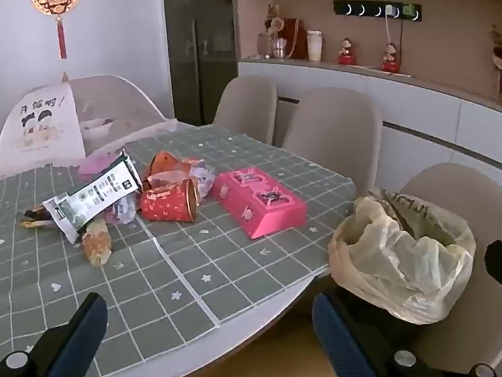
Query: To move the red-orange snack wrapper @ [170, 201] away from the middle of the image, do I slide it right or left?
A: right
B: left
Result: B
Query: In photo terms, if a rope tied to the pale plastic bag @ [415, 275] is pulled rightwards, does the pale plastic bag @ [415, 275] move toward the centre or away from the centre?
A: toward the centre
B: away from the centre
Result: B
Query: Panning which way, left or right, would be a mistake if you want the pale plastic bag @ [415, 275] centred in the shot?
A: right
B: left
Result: B
